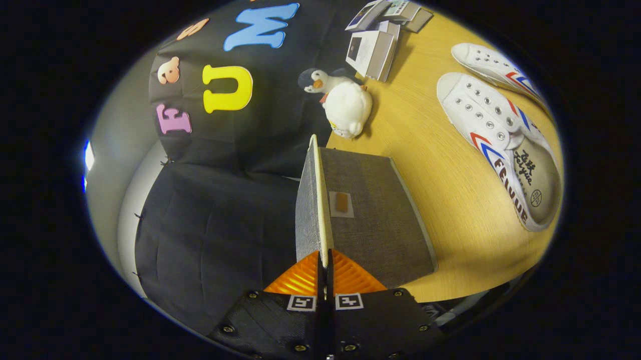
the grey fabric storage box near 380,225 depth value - 191 mm
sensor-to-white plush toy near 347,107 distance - 376 mm
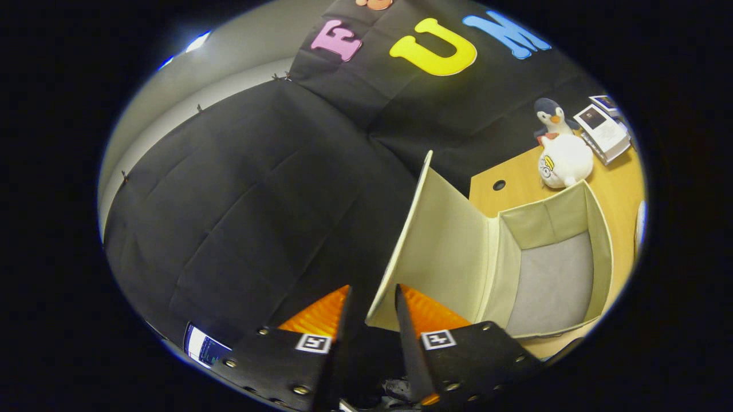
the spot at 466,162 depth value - 803 mm
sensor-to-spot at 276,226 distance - 558 mm
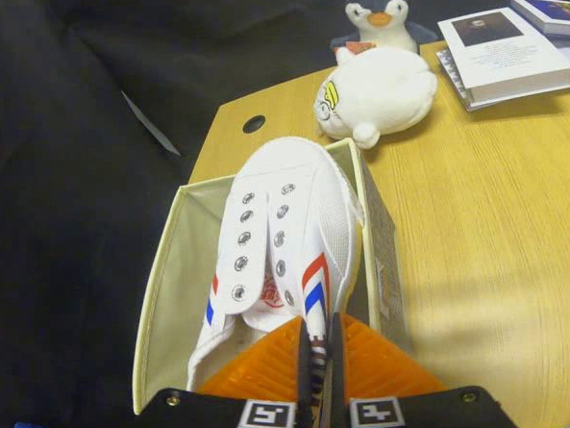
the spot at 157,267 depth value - 279 mm
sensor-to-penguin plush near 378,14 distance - 381 mm
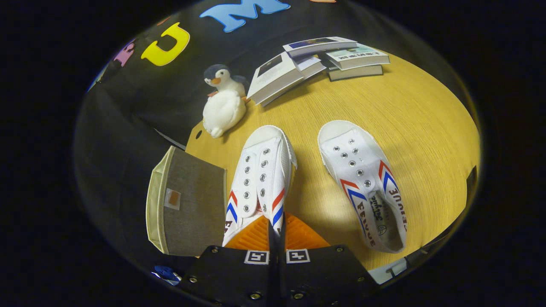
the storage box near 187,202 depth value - 222 mm
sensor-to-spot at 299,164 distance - 268 mm
